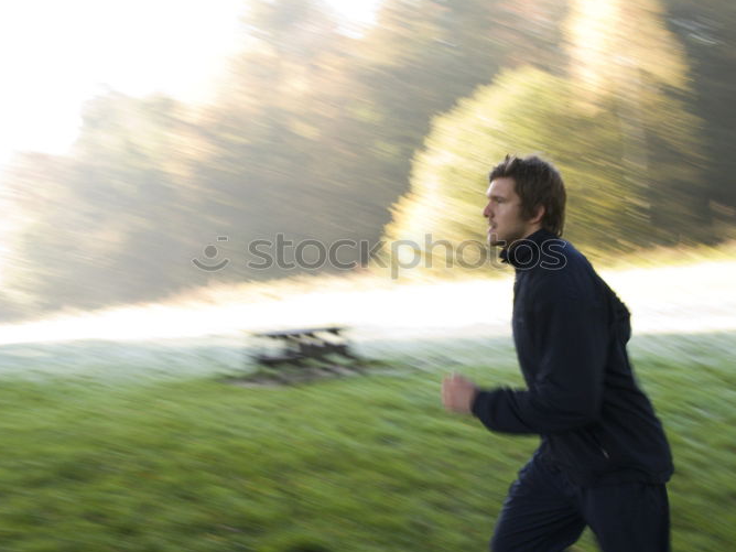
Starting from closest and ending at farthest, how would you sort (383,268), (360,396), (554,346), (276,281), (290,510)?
(554,346)
(290,510)
(360,396)
(383,268)
(276,281)

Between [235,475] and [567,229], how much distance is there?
19151 millimetres

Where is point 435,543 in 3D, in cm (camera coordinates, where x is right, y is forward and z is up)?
(36, 517, -142)

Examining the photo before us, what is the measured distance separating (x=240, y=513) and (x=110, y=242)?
3861 cm

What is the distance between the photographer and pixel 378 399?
27.8ft

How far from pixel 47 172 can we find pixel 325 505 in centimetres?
4285

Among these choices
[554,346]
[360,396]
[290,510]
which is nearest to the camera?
[554,346]

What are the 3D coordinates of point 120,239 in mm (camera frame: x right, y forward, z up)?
(-10775, 42197, 1588)

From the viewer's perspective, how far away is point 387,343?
13331mm

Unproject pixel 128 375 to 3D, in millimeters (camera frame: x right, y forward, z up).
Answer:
(-2827, 11456, -1169)

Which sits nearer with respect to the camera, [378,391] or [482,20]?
[378,391]

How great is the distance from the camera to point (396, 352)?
39.5 ft

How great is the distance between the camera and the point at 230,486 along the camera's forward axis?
231 inches

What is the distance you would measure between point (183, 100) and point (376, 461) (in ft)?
121

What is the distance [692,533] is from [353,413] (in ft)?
10.5

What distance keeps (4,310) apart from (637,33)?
3253 centimetres

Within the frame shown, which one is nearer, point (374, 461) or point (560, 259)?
point (560, 259)

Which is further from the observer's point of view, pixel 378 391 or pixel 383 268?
pixel 383 268

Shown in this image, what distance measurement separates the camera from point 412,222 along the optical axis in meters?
25.4

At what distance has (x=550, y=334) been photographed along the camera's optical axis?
2.93m

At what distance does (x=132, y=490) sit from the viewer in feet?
18.8

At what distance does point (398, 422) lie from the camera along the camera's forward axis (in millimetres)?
7588

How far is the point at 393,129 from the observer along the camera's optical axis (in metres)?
35.0
